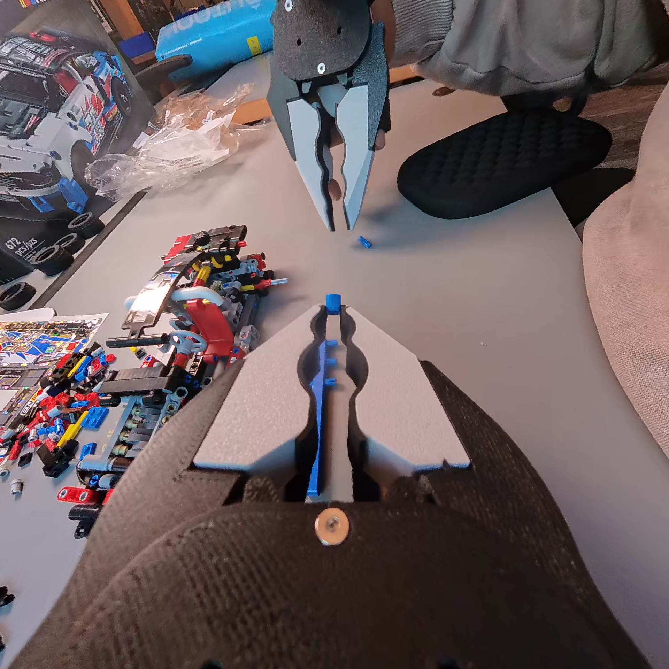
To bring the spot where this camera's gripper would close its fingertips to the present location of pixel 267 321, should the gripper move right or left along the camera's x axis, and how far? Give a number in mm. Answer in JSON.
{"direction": "left", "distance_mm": 59}

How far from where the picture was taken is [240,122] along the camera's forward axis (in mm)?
569

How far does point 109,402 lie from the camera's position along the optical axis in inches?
6.66

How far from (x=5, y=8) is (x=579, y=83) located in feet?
2.30

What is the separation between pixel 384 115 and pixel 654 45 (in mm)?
235

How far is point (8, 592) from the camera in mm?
167

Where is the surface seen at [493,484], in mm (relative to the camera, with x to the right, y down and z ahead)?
(34, 32, 61)

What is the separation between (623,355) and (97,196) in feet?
2.34

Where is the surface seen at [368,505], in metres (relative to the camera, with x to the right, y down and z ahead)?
(0.006, 0.032, 0.053)

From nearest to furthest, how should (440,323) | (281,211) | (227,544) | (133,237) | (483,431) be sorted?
(227,544), (483,431), (440,323), (281,211), (133,237)

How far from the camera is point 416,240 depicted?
0.26 meters

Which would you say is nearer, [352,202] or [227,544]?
[227,544]

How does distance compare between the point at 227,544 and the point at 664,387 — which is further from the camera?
the point at 664,387

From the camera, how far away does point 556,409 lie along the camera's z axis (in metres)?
0.15

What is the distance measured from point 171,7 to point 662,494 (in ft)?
13.21

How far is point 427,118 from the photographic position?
1.297 ft

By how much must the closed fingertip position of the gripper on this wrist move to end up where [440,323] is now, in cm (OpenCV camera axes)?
(7.6, 0.6, 4.9)

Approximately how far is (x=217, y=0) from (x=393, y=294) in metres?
6.15

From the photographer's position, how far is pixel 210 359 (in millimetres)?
200

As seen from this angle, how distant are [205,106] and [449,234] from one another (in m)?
0.57

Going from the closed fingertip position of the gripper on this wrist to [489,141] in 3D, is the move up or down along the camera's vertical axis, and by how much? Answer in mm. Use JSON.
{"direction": "up", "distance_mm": 181}

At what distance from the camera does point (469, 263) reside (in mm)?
226

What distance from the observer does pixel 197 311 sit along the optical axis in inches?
7.83

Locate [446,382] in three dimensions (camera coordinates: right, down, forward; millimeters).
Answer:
(35, 15, 87)

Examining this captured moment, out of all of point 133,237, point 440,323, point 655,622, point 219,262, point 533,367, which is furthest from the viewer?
point 133,237

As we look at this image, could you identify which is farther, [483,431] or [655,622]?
[655,622]

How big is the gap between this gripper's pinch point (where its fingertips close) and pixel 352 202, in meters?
0.14
